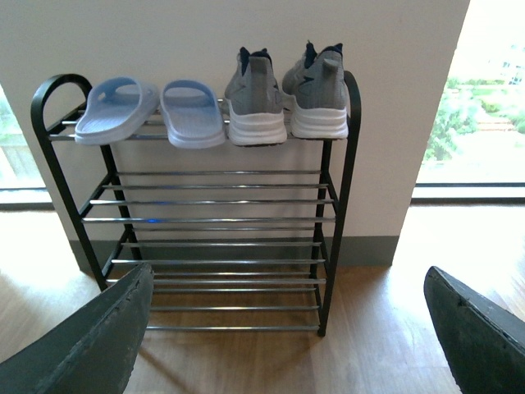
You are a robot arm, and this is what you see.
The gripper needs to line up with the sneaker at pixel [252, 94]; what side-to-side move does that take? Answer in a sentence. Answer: The off-center distance of the sneaker at pixel [252, 94] from the gripper centerline is 2.4 centimeters to the left.
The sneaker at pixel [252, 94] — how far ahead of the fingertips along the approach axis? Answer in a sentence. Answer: The sneaker at pixel [252, 94] lies ahead of the gripper tips, along the gripper axis, by 40.1 centimeters.
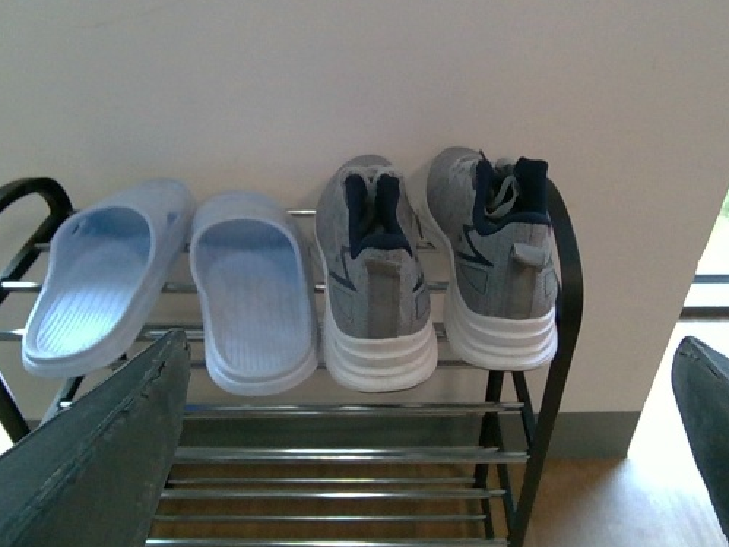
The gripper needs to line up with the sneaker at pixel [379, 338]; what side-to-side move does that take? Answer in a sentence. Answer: The off-center distance of the sneaker at pixel [379, 338] from the gripper centerline is 1.3 centimeters to the left.
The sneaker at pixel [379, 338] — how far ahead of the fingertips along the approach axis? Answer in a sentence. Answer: The sneaker at pixel [379, 338] lies ahead of the gripper tips, along the gripper axis, by 23.7 centimeters.
